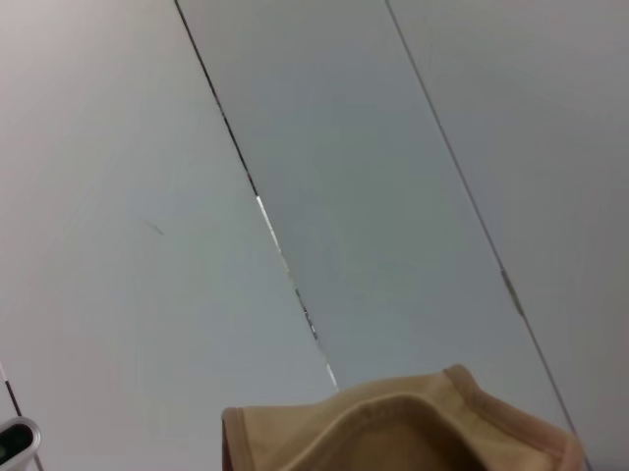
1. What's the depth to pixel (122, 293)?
0.79 m
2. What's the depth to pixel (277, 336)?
0.88 m
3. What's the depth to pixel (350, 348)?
0.84 m
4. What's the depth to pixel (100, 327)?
0.77 m
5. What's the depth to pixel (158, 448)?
0.78 m
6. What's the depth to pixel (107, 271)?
0.79 m
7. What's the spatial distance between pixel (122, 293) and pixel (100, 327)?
0.05 m
